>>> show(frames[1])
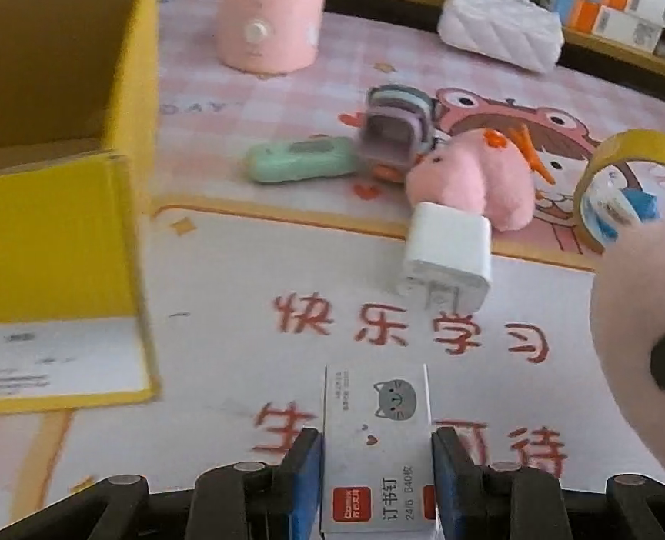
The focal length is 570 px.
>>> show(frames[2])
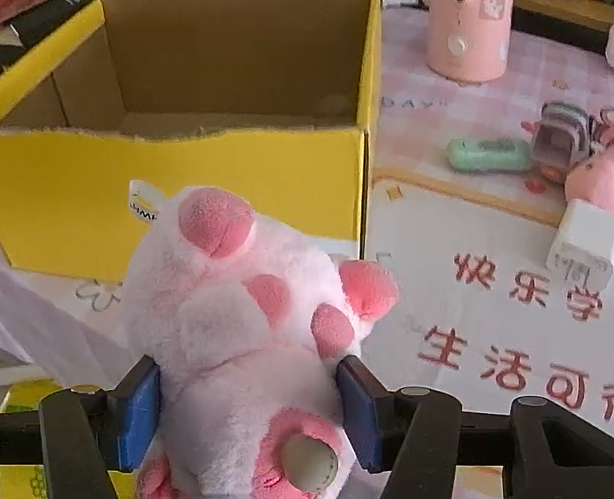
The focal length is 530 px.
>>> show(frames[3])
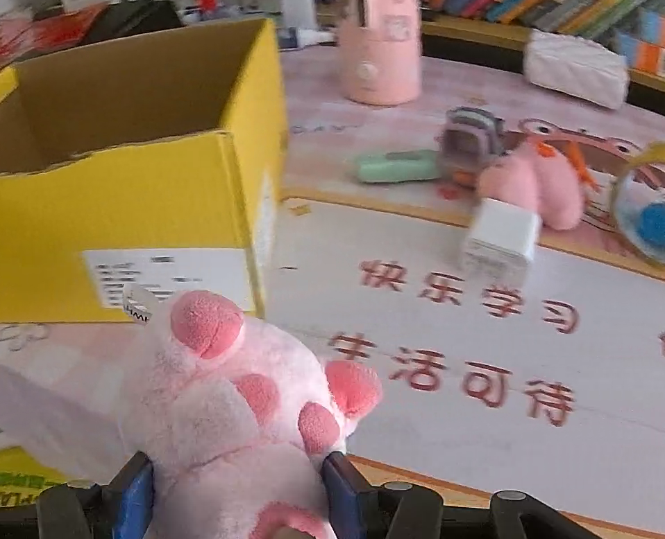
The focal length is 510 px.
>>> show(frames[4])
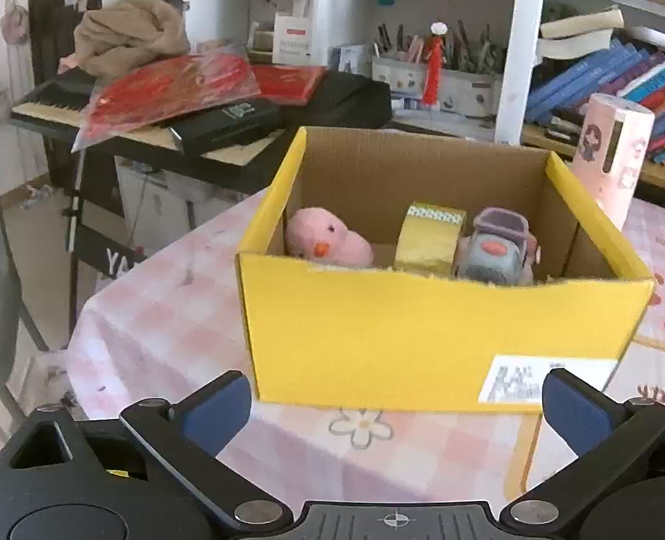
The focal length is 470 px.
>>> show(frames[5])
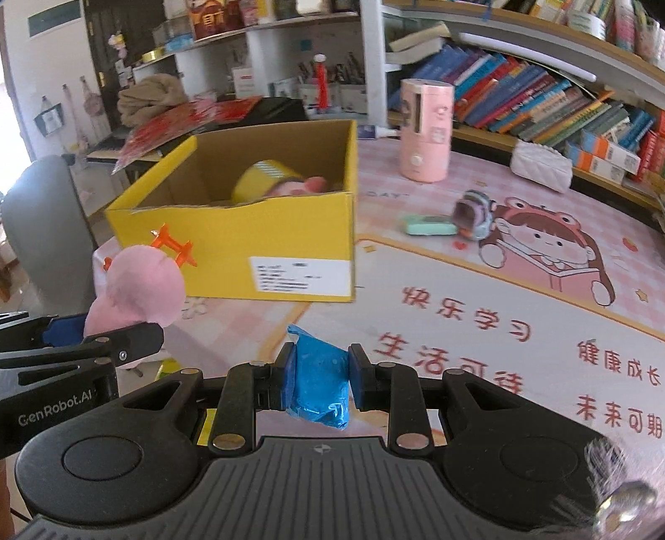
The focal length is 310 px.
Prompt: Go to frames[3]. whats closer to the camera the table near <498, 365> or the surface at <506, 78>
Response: The table near <498, 365>.

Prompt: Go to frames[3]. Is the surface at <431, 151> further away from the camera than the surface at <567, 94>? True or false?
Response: False.

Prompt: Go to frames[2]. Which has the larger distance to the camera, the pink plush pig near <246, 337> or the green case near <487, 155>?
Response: The green case.

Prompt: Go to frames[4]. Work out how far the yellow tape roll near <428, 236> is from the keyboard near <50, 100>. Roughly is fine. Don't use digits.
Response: One hundred five centimetres.

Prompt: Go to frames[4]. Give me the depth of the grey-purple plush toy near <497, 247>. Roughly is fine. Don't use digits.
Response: Twenty-nine centimetres.

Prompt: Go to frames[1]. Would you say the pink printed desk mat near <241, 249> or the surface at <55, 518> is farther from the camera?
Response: The pink printed desk mat near <241, 249>.

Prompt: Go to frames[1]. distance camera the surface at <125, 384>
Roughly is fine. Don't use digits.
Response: Twenty-one centimetres.

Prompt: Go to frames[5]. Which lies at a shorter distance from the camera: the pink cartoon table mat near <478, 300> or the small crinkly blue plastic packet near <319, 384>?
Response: The small crinkly blue plastic packet.

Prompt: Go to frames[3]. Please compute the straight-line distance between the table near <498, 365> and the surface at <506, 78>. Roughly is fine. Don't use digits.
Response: Forty-five centimetres.

